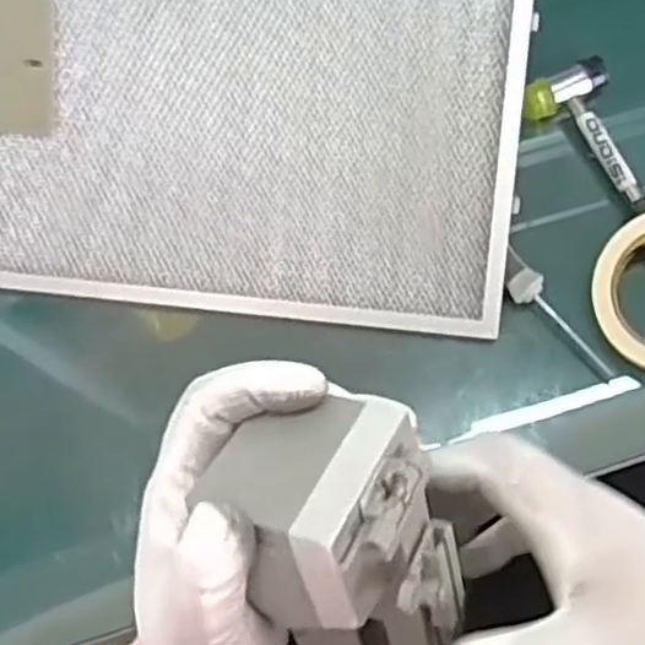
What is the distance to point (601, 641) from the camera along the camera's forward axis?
0.280 metres

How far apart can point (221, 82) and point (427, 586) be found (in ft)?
1.191

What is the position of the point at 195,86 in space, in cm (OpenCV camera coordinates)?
(-7.5, -14.5, 54.9)

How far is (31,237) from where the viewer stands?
22.76 inches

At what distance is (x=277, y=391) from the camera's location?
0.299 meters

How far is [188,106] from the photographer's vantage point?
21.72 inches

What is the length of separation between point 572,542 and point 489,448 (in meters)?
0.047

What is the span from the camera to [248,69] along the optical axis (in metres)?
0.543

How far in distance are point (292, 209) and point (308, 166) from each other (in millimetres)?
29

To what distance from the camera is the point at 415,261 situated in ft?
1.774

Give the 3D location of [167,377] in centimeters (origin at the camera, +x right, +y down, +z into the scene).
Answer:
(-19.2, 7.1, 113.8)

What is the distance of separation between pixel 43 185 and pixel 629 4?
68.1cm

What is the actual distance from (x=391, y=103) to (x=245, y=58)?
0.093 meters

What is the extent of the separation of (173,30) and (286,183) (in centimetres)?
11.3

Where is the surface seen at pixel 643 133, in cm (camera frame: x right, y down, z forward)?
(39.4, -23.2, 101.4)

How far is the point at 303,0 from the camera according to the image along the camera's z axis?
0.532 meters

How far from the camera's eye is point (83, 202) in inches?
22.41

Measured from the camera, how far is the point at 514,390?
542 mm
